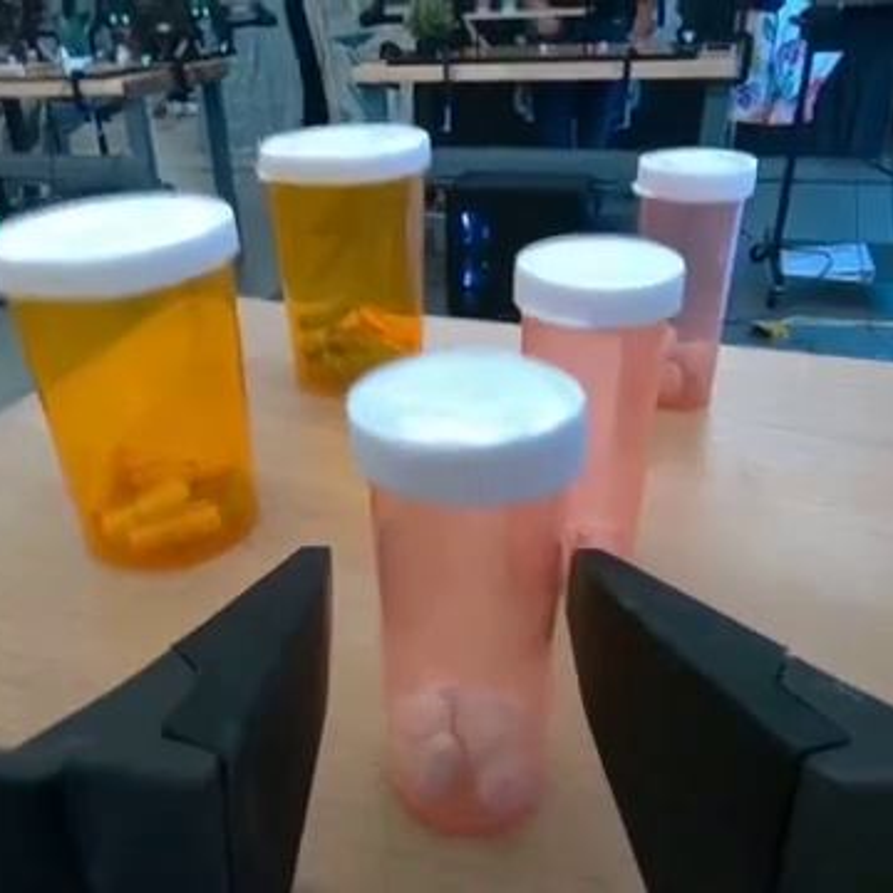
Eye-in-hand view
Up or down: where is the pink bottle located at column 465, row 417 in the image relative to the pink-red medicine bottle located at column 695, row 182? down
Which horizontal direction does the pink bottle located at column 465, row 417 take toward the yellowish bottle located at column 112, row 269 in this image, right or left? left
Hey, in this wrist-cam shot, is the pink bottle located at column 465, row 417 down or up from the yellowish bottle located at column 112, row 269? down
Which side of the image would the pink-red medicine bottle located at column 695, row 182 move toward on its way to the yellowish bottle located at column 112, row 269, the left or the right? left
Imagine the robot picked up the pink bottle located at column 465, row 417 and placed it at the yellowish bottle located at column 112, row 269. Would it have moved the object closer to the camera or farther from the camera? farther
